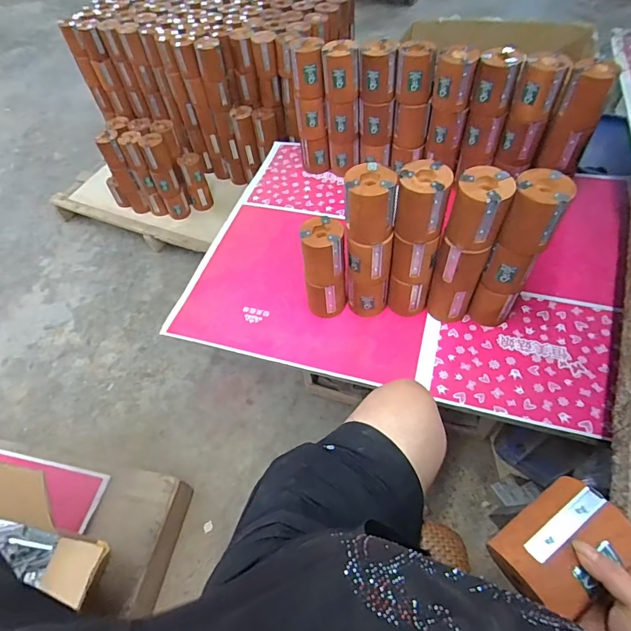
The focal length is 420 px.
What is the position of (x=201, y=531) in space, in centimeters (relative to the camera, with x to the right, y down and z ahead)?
(-28.5, 54.1, 104.6)

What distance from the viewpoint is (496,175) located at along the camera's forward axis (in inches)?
23.85

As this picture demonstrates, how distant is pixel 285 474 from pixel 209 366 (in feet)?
2.759

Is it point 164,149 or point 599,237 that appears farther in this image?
point 164,149

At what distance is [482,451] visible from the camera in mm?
1084

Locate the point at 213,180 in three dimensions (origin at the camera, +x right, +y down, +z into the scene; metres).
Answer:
(-0.414, -0.547, 1.688)

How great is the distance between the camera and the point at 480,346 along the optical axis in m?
0.779

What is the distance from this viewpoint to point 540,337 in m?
0.778

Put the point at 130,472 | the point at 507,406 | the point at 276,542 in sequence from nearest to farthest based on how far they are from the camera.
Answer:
the point at 276,542 < the point at 507,406 < the point at 130,472

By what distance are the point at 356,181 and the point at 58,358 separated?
3.957 ft

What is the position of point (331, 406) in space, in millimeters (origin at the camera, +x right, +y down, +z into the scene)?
(46, 261, 1193)

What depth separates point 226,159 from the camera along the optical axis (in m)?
1.581

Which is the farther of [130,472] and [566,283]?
[130,472]

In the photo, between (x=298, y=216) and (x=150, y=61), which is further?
(x=150, y=61)

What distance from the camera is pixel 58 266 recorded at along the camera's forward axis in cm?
159.0

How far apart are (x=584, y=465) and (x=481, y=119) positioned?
27.43 inches

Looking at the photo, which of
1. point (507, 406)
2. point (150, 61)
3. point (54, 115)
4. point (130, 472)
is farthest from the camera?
point (54, 115)

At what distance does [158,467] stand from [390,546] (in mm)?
1033

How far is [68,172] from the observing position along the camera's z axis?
1.907m

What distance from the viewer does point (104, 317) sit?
1.425 metres

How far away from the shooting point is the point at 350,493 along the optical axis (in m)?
0.474

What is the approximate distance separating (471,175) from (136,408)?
109.8 cm

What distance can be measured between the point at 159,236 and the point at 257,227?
2.113ft
